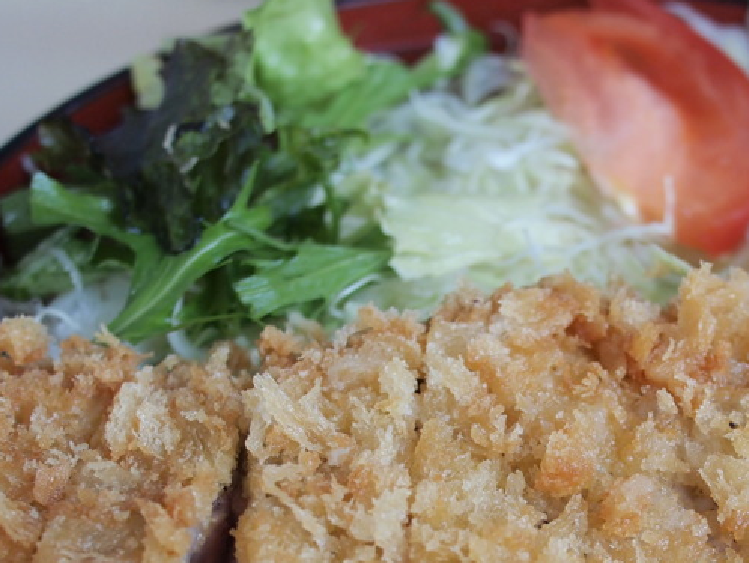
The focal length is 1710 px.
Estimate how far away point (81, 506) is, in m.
0.209
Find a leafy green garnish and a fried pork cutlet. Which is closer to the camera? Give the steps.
Leafy green garnish: pixel (223, 172), depth ~ 26.4 cm
Fried pork cutlet: pixel (588, 551), depth ~ 20.8 cm
Comparison: 20.8 < 26.4
Answer: fried pork cutlet
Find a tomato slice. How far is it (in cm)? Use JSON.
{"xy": [654, 110], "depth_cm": 29.2}
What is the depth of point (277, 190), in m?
0.267
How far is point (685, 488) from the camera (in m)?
0.216
